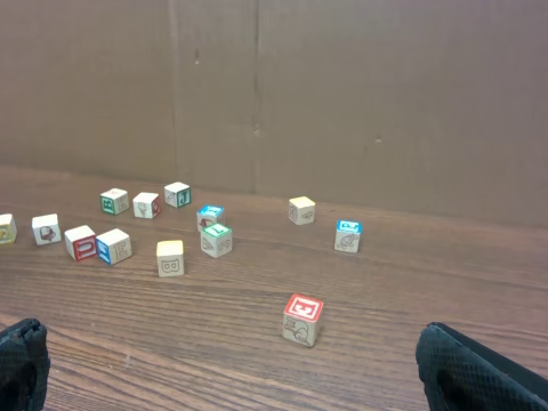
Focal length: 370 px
The depth of the point at 216,190 is 67.0 centimetres.
The camera sees the point at 295,130 at a depth of 59.9 centimetres.
Measured from the camera, the point at 33,268 is 42.0 centimetres away.
As far as I can tell, the point at 537,385 is 6.7 centimetres from the camera.
